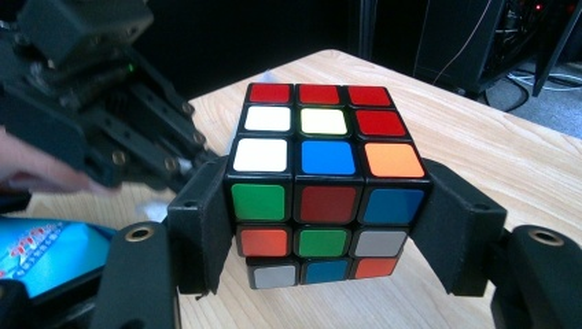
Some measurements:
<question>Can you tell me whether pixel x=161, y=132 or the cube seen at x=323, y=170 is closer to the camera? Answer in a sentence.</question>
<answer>Out of pixel x=161, y=132 and the cube seen at x=323, y=170, closest to the camera is the cube seen at x=323, y=170.</answer>
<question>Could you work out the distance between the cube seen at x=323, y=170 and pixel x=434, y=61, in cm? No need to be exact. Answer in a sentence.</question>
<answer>The distance from the cube seen at x=323, y=170 to pixel x=434, y=61 is 151 centimeters.</answer>
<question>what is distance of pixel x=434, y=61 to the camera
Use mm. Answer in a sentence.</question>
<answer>Pixel x=434, y=61 appears at a camera distance of 1354 millimeters.</answer>
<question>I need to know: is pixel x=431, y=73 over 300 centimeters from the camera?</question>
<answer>no</answer>
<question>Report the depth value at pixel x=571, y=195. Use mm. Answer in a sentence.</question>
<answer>In camera coordinates, pixel x=571, y=195 has a depth of 249 millimeters.</answer>
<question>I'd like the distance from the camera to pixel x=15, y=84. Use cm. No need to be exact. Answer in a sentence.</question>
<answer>In this image, the depth of pixel x=15, y=84 is roughly 12 centimeters.</answer>
